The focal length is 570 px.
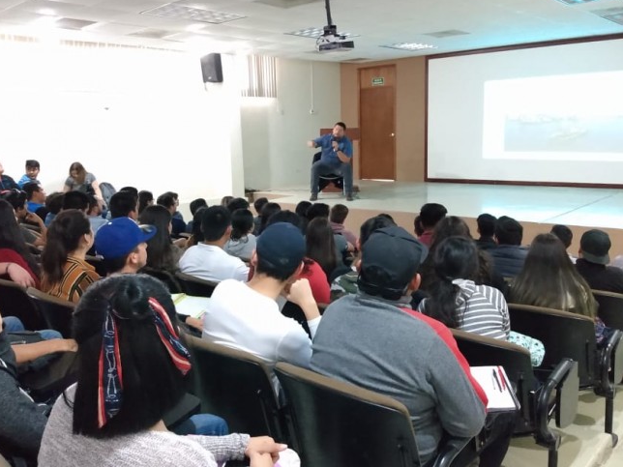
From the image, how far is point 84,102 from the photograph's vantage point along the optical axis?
8.75 metres

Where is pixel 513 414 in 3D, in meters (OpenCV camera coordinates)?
(0.61, 0.55, 1.74)

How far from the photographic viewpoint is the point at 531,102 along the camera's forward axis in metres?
9.95

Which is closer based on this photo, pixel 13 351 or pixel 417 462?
pixel 417 462

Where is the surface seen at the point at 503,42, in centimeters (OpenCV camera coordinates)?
(329, -328, 958)

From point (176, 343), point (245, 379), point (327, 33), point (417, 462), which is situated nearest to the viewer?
point (176, 343)

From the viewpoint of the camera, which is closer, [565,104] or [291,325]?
[291,325]

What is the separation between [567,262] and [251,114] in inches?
368

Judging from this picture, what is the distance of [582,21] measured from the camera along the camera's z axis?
7874 millimetres

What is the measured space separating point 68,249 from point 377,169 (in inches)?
407

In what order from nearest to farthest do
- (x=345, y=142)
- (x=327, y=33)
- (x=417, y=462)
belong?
1. (x=417, y=462)
2. (x=327, y=33)
3. (x=345, y=142)

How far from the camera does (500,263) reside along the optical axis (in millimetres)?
3283

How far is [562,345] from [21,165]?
790cm

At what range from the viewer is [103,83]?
8.91m

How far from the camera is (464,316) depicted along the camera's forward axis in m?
2.12

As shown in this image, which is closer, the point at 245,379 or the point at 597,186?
the point at 245,379

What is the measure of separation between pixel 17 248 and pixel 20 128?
20.0 ft

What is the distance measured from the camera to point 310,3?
20.9 feet

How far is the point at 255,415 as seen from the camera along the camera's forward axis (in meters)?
1.75

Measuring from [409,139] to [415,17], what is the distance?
177 inches

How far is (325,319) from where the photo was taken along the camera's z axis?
1.60 meters

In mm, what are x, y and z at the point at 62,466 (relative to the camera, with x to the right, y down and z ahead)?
(-439, 411, 1015)

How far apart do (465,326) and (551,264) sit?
680mm
